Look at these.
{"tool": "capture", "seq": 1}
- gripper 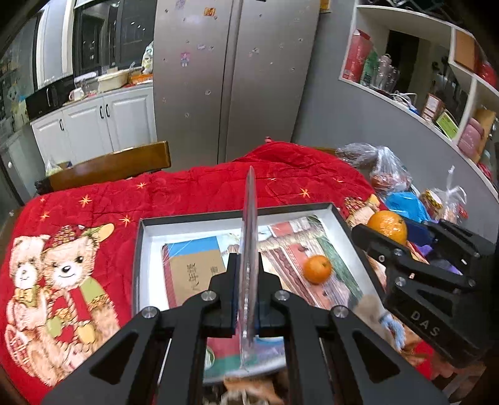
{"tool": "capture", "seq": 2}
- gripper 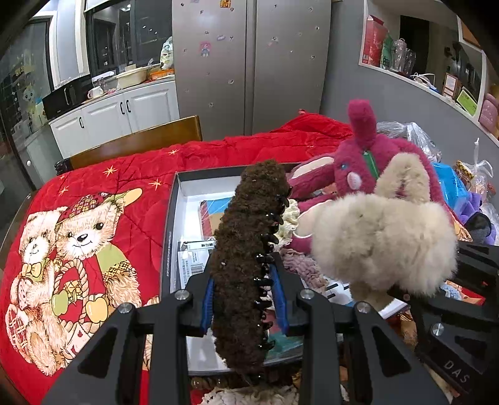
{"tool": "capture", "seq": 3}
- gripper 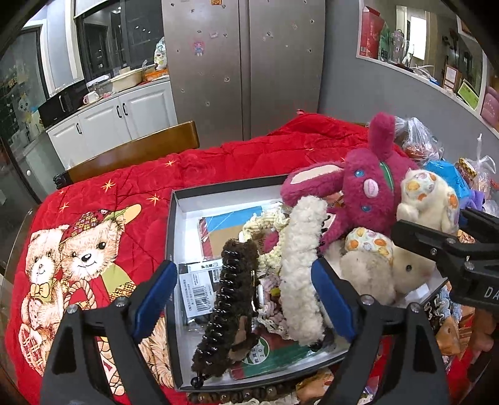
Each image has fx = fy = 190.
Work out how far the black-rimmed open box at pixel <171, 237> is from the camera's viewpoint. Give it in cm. 18.6 cm
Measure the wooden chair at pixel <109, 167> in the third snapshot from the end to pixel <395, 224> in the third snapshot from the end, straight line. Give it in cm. 57.6 cm
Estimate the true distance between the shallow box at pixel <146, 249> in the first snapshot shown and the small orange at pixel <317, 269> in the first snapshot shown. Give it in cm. 22.9 cm
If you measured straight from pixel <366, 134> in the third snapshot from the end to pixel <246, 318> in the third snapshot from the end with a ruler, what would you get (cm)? 96.0 cm
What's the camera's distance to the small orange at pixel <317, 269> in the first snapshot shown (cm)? 22.5 cm
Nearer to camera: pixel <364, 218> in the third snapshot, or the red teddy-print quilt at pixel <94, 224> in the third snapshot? pixel <364, 218> in the third snapshot
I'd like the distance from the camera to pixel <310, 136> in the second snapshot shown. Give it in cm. 37.3 cm
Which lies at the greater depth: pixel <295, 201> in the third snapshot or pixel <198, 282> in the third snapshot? pixel <295, 201> in the third snapshot
